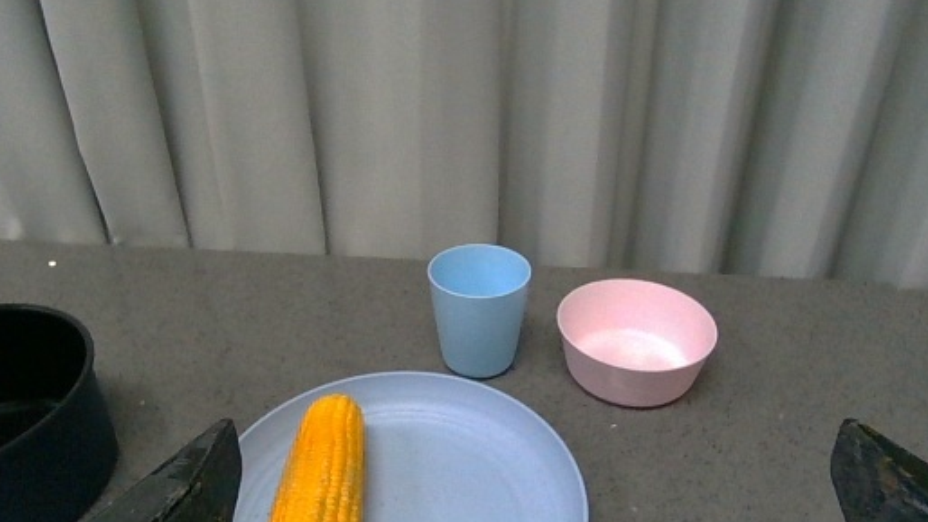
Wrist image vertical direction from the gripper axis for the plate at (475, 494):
down
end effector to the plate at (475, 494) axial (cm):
24.8
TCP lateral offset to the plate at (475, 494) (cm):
0.1 left
